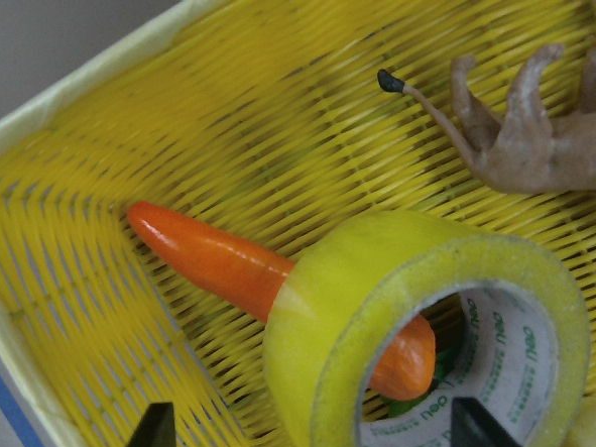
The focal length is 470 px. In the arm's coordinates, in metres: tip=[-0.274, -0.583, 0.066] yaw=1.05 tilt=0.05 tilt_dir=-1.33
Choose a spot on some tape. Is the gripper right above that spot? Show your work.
Tape: pixel (355, 293)
Spot straight below the gripper: (309, 411)
Offset right in the picture ≈ 0.014 m
Offset up in the picture ≈ 0.044 m
Picture right, in the arm's axes = (cos(yaw), sin(yaw)) = (cos(1.05), sin(1.05)) = (0.498, 0.867)
Picture up, in the arm's axes = (-sin(yaw), cos(yaw)) = (-0.867, 0.498)
Move = offset right × picture right + offset up × picture up = 0.014 × (0.498, 0.867) + 0.044 × (-0.867, 0.498) = (-0.031, 0.034) m
New position = tip + move = (-0.274, -0.583) + (-0.031, 0.034) = (-0.305, -0.549) m
Distance to move = √((-0.031)² + 0.034²) = 0.046 m
Lined up (within 0.02 m)? 0.046 ≥ 0.02, so no
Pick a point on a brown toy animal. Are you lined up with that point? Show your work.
Brown toy animal: pixel (521, 130)
Spot straight below the gripper: (309, 411)
Offset right in the picture ≈ 0.079 m
Offset up in the picture ≈ 0.093 m
Picture right, in the arm's axes = (cos(yaw), sin(yaw)) = (cos(1.05), sin(1.05)) = (0.498, 0.867)
Picture up, in the arm's axes = (-sin(yaw), cos(yaw)) = (-0.867, 0.498)
Move = offset right × picture right + offset up × picture up = 0.079 × (0.498, 0.867) + 0.093 × (-0.867, 0.498) = (-0.041, 0.115) m
New position = tip + move = (-0.274, -0.583) + (-0.041, 0.115) = (-0.315, -0.468) m
Distance to move = √((-0.041)² + 0.115²) = 0.122 m
Lined up (within 0.02 m)? 0.122 ≥ 0.02, so no
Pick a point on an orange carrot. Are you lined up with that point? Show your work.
Orange carrot: pixel (213, 262)
Spot straight below the gripper: (309, 411)
Offset right in the picture ≈ -0.037 m
Offset up in the picture ≈ 0.046 m
Picture right, in the arm's axes = (cos(yaw), sin(yaw)) = (cos(1.05), sin(1.05)) = (0.498, 0.867)
Picture up, in the arm's axes = (-sin(yaw), cos(yaw)) = (-0.867, 0.498)
Move = offset right × picture right + offset up × picture up = -0.037 × (0.498, 0.867) + 0.046 × (-0.867, 0.498) = (-0.058, -0.009) m
New position = tip + move = (-0.274, -0.583) + (-0.058, -0.009) = (-0.332, -0.592) m
Distance to move = √((-0.058)² + (-0.009)²) = 0.059 m
Lined up (within 0.02 m)? 0.059 ≥ 0.02, so no
